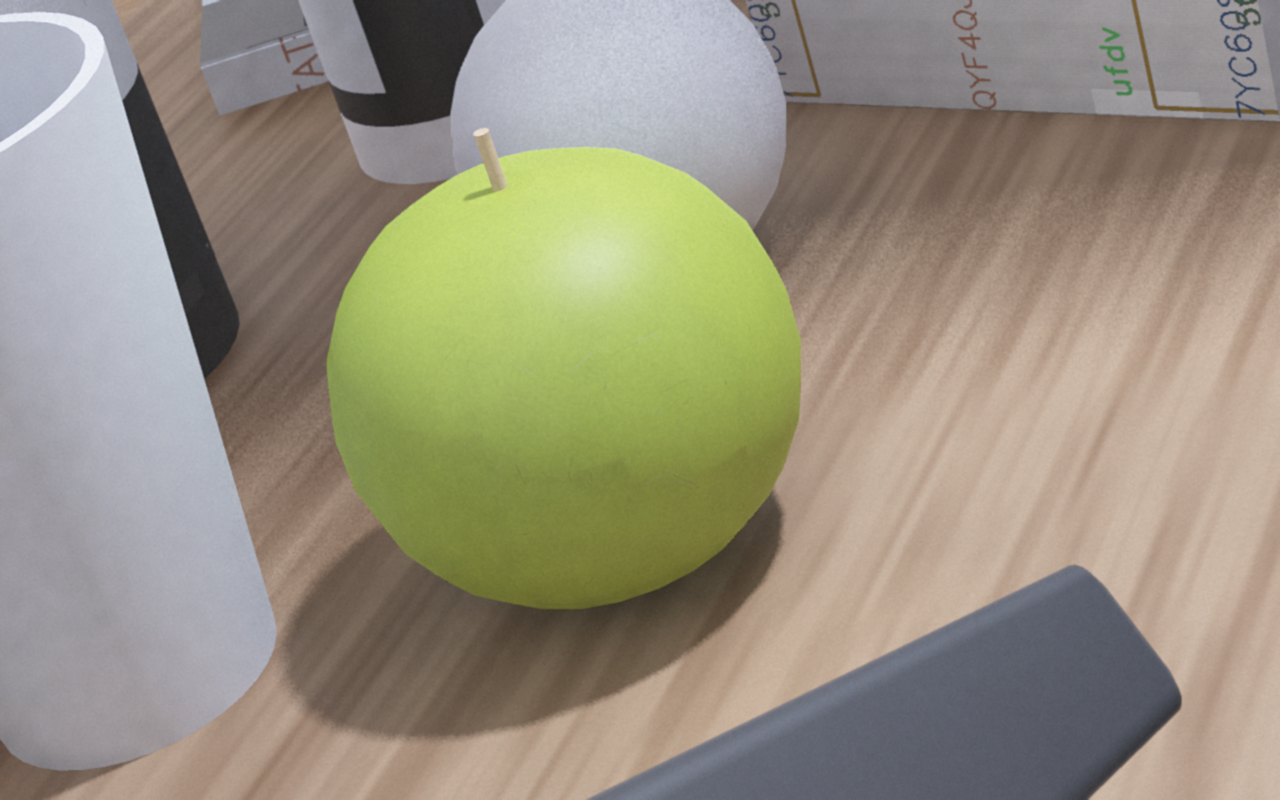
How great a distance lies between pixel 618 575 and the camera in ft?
1.460

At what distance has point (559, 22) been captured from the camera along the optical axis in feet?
1.728

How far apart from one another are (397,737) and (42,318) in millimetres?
90

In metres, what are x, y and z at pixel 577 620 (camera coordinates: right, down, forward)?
(-0.011, 0.037, 0.470)

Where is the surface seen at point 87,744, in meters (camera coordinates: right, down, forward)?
(-0.093, 0.058, 0.469)

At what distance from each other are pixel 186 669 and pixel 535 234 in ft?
0.323

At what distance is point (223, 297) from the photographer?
59.7cm

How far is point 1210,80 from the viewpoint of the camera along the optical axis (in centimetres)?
55.2

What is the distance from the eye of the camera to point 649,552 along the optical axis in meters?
0.442

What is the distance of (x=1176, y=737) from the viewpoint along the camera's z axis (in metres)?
0.401

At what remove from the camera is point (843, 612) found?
45.0 cm

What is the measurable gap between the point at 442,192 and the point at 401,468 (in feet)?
0.158

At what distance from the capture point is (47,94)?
468 millimetres

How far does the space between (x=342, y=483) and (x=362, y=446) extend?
8.7cm

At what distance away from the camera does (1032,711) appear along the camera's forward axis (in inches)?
9.61

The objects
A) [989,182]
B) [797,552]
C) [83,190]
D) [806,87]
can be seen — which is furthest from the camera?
[806,87]

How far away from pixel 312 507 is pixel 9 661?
83 mm

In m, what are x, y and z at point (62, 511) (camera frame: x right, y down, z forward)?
(-0.092, 0.018, 0.443)

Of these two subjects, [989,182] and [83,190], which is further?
[989,182]

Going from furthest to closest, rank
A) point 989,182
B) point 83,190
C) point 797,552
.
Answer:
point 989,182 > point 797,552 > point 83,190

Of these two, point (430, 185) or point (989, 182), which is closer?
point (989, 182)

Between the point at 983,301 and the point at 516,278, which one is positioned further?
the point at 983,301

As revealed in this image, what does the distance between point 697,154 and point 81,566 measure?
145 mm
